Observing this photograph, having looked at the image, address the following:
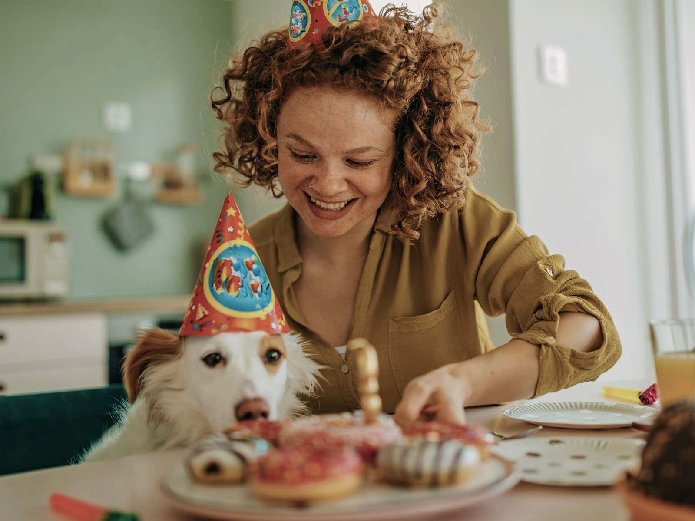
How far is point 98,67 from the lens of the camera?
359cm

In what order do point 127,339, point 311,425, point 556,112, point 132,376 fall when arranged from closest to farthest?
point 311,425, point 132,376, point 556,112, point 127,339

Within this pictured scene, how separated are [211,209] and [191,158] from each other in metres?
0.31

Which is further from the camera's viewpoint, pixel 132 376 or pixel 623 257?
pixel 623 257

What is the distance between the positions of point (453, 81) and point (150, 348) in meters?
0.68

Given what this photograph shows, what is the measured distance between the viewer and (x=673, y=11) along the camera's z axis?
2.06m

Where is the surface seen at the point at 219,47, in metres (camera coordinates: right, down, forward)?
(-0.74, -1.23, 3.89)

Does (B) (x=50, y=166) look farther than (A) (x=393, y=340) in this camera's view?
Yes

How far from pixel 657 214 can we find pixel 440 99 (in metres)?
1.32

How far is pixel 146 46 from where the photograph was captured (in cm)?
371

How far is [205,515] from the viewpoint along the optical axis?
1.51ft

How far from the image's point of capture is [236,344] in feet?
2.48

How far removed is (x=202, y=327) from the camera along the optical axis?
768mm

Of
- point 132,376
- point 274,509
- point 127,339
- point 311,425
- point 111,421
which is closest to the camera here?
point 274,509

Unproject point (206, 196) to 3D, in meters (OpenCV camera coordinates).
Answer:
(-0.81, -0.37, 3.88)

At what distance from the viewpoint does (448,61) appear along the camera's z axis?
115 centimetres

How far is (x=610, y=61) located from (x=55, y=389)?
96.4 inches

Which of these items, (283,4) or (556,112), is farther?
(283,4)

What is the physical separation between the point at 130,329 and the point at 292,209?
6.52 feet

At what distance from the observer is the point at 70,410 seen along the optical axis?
110 centimetres

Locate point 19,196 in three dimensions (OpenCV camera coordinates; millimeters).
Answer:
(-1560, -305, 3231)

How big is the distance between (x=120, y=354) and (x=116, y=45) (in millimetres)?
1723

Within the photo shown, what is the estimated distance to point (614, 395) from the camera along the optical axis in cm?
107
